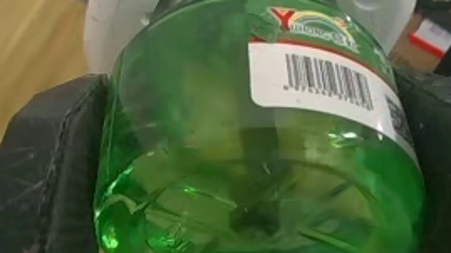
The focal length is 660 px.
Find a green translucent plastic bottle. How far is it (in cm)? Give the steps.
Position in the image: (259, 178)
Endpoints: (104, 128), (417, 166)
Size in pixels = √((417 - 104)² + (166 - 128)²) = 315 px
True size ≈ 3.9 cm
Distance = focal length · true size / size in pixels = 660 · 3.9 / 315 = 8.2 cm
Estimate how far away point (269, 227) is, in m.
0.079
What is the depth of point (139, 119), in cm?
8.1
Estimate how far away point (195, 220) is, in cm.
7.9
